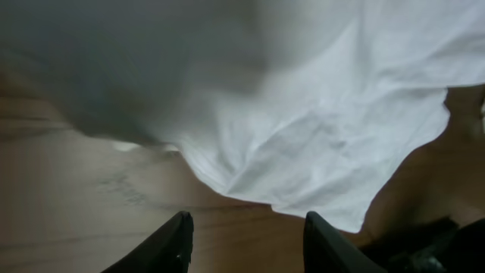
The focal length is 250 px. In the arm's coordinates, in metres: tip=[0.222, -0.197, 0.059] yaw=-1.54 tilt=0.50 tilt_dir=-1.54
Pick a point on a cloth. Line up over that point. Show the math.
Cloth: at (289, 88)
Where the gripper would land: (187, 145)
Error right in the picture ≈ 0.072 m
Error up in the picture ≈ 0.029 m
Picture right, in the arm's axes = (cos(yaw), sin(yaw)) = (cos(-1.54), sin(-1.54)) = (0.031, -1.000)
Picture up, in the arm's axes = (-sin(yaw), cos(yaw)) = (1.000, 0.031)
Move = error right × picture right + error up × picture up = 0.072 × (0.031, -1.000) + 0.029 × (1.000, 0.031) = (0.031, -0.071) m
New position = tip + move = (0.222, -0.197) + (0.031, -0.071) = (0.253, -0.268) m
Length of the move = √(0.031² + (-0.071)²) = 0.077 m
Lined up to begin with (within 0.02 m)? 0.077 ≥ 0.02, so no
